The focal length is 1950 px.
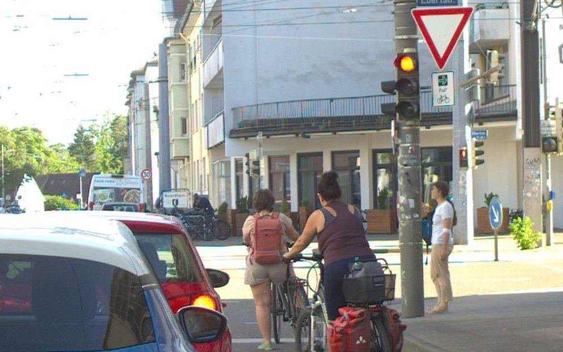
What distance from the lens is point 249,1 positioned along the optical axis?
74.2 meters

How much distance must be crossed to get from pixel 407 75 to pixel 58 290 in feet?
226

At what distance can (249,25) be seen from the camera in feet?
244

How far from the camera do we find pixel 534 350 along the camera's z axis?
57.3ft

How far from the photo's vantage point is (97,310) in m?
5.83

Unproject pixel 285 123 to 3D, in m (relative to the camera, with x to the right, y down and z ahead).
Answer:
(0.14, -1.96, 73.93)

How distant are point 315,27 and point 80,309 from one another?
6871cm

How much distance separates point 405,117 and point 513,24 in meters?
4.73

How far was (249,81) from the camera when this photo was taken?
74224mm

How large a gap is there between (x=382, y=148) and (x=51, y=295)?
65.0 meters

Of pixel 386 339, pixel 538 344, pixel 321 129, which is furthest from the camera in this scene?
pixel 321 129

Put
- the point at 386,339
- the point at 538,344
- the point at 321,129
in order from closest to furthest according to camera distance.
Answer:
the point at 386,339 < the point at 538,344 < the point at 321,129

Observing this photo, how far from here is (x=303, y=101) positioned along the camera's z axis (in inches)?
2916

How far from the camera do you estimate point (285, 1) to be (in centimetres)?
7407

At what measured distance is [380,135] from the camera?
70607 mm

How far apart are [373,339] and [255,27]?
2366 inches

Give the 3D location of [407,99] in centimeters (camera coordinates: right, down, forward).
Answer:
(480, -289, 7452)

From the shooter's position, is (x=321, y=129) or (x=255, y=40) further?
(x=255, y=40)

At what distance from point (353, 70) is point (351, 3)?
2528 millimetres

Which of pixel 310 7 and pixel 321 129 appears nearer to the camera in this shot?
pixel 321 129

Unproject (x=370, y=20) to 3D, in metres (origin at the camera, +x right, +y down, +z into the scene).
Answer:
(3.37, -5.87, 74.41)

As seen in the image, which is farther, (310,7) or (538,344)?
(310,7)

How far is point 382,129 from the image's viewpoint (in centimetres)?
6711
